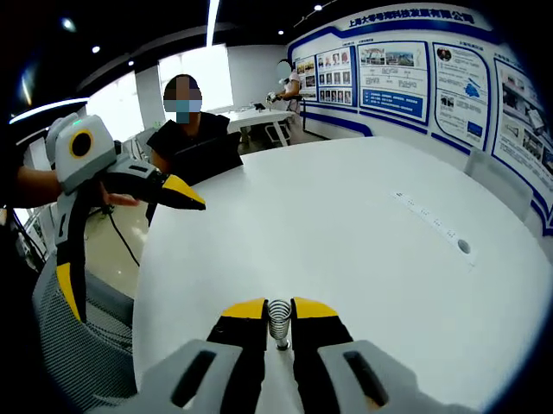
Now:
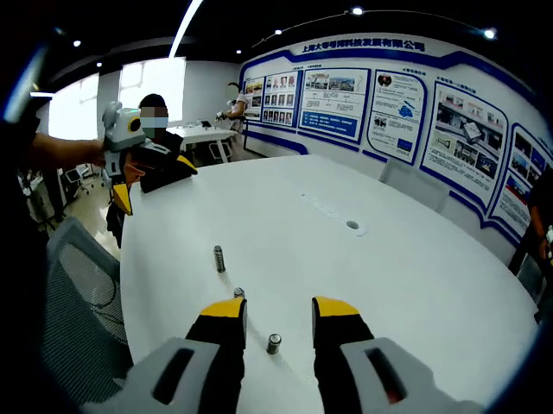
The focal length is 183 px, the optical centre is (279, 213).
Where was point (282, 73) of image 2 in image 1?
[332, 50]
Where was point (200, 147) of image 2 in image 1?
[256, 130]
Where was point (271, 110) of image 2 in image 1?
[328, 90]
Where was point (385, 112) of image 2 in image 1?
[451, 90]
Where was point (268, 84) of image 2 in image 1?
[320, 63]
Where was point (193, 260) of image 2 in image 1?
hidden
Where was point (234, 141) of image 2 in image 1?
[292, 123]
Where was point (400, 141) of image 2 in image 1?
[470, 124]
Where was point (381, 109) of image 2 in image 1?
[446, 86]
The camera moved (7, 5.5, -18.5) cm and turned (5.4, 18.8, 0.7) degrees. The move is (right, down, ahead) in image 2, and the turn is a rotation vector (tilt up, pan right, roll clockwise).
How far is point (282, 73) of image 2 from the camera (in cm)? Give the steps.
Same point in image 1: (332, 50)
Lens distortion: too large to triangulate
Estimated depth ≈ 266.4 cm
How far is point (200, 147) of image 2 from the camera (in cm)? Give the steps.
Same point in image 1: (256, 130)
Lens distortion: too large to triangulate
Estimated depth ≈ 244.6 cm
